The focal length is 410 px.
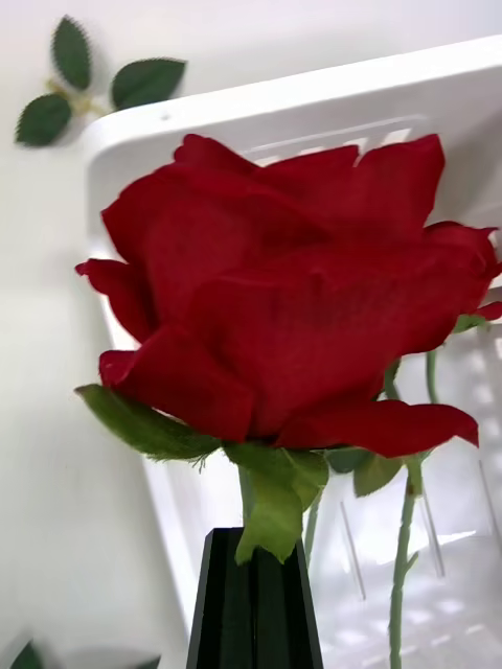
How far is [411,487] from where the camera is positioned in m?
0.295

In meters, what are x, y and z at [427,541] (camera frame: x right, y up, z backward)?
(0.132, -0.150, -0.296)

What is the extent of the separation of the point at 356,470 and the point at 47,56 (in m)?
0.366

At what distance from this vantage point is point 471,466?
0.300 meters

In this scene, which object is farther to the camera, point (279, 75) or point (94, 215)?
point (279, 75)

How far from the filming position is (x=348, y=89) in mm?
180

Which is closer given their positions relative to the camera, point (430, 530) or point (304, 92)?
point (304, 92)

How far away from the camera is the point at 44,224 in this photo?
28.7 cm

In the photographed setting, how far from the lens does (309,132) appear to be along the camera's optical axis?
0.200 m

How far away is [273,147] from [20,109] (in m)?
0.202

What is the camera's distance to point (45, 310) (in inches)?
11.28

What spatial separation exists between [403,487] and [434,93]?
24.9 cm

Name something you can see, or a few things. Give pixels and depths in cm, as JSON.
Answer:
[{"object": "sprig", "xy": [73, 55], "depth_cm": 27.7}]

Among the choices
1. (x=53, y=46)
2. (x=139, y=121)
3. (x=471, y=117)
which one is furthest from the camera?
(x=53, y=46)

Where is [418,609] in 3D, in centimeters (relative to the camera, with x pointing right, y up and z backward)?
(12.5, -19.8, -29.3)

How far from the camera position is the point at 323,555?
0.952 feet

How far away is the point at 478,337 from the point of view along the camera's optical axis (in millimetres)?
301

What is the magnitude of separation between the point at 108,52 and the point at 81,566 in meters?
0.366
